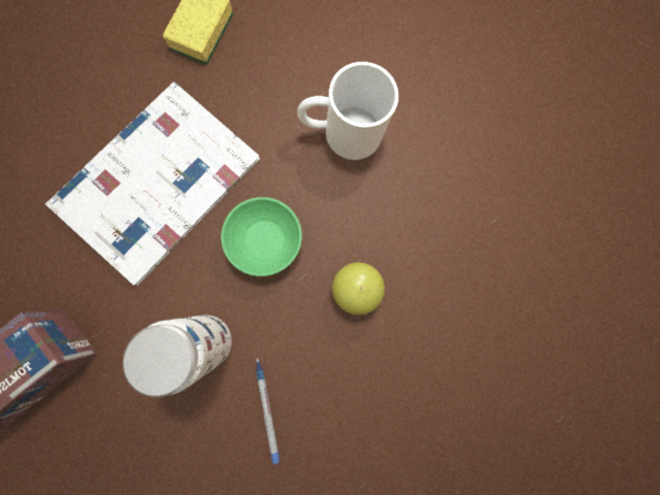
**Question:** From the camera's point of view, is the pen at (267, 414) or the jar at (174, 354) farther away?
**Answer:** The pen.

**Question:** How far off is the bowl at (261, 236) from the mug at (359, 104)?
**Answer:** About 22.1 cm.

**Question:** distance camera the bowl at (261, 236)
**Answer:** About 48.3 cm.

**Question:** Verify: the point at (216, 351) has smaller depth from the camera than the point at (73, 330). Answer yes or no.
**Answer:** Yes.

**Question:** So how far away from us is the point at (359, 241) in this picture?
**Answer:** About 49.3 cm.

